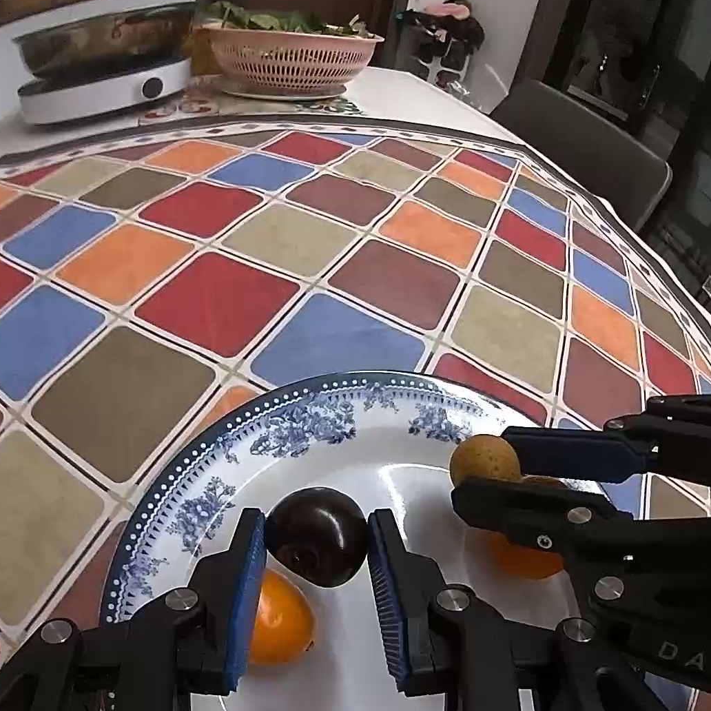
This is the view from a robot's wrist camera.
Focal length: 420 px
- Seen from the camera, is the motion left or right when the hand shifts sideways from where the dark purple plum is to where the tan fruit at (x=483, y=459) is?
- Right.
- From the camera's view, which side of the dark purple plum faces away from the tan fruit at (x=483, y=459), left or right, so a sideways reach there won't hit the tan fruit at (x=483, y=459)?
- Left.
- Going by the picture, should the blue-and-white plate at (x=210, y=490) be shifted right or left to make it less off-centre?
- Right.
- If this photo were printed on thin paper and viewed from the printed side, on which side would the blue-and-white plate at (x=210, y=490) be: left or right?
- Left.
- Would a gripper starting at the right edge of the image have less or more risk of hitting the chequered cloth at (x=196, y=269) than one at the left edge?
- Less.
